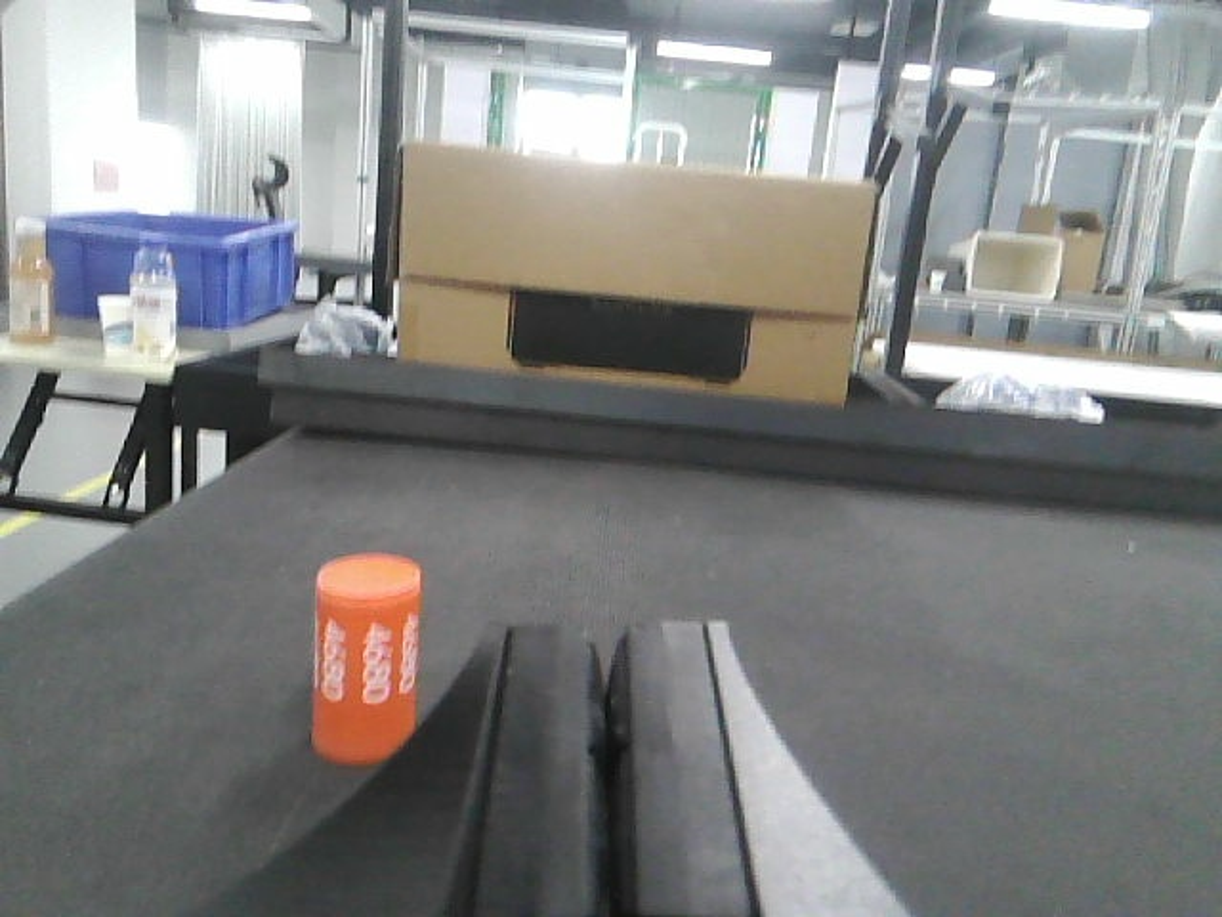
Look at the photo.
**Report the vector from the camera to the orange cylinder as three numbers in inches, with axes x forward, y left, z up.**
(15.9, 3.7, -4.0)

